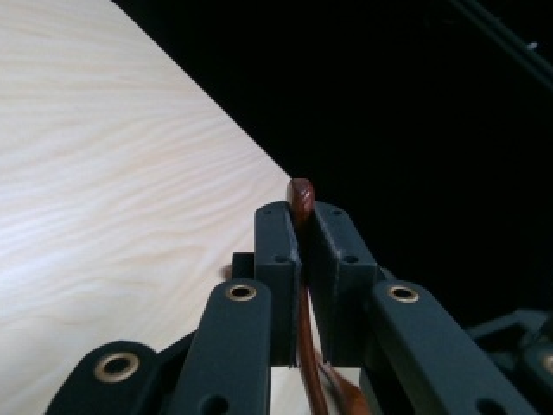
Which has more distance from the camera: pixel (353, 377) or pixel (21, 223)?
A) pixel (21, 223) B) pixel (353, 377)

B

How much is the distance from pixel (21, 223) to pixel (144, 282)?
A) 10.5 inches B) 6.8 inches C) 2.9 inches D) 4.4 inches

C

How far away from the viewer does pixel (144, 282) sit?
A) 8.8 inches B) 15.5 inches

A

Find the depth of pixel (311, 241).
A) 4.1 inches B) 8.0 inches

A

